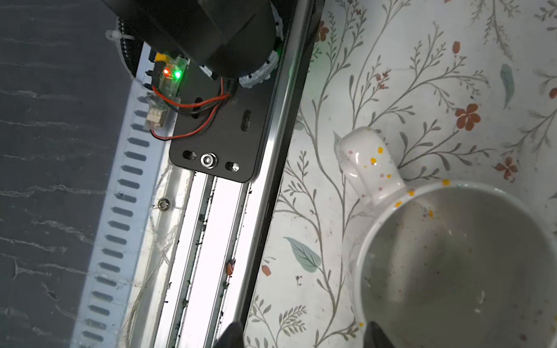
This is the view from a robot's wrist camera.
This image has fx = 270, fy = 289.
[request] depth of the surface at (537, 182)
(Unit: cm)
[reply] I'd say 18.5 centimetres.
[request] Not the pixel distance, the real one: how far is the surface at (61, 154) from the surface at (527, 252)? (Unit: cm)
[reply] About 32.5 centimetres, straight-line.
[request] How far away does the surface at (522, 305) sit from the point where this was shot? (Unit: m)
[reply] Roughly 0.117 metres.
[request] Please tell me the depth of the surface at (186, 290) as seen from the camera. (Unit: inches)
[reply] Its depth is about 8.9 inches.
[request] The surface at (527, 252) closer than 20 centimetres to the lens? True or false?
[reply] True.
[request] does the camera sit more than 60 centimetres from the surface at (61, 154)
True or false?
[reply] False.
